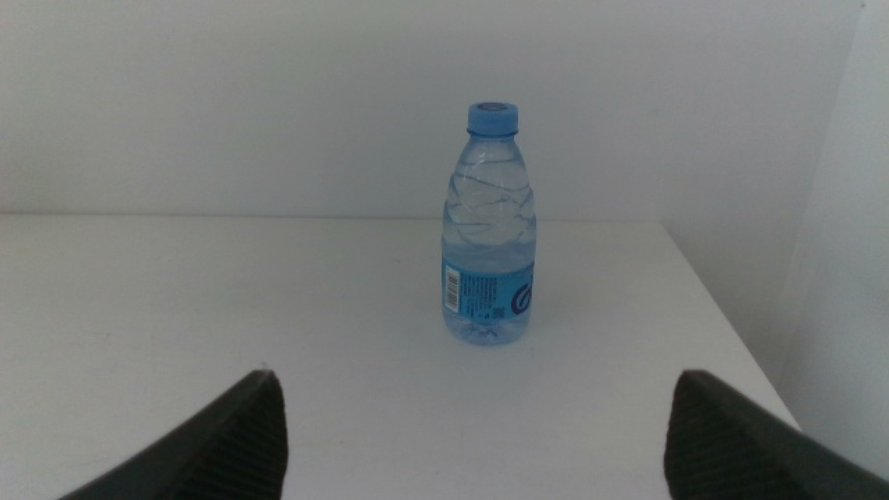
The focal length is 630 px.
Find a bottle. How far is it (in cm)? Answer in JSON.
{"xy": [489, 234], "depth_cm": 40.9}
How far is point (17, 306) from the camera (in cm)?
46.7
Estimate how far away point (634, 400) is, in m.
0.401
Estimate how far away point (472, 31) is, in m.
0.568
